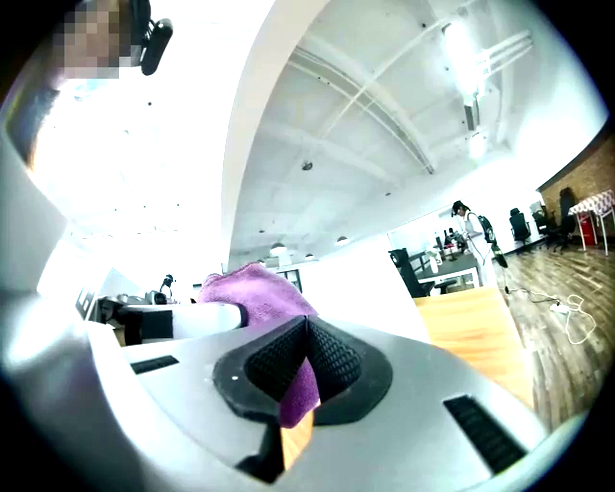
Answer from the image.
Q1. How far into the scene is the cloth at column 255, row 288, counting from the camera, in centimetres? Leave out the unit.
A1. 13

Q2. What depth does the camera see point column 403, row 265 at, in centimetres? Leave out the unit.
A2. 129

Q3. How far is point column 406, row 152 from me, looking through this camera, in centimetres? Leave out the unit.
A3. 319

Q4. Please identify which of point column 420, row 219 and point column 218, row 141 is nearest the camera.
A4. point column 218, row 141

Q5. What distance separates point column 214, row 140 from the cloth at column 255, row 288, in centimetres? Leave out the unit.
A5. 326

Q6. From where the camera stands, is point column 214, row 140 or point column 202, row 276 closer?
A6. point column 214, row 140

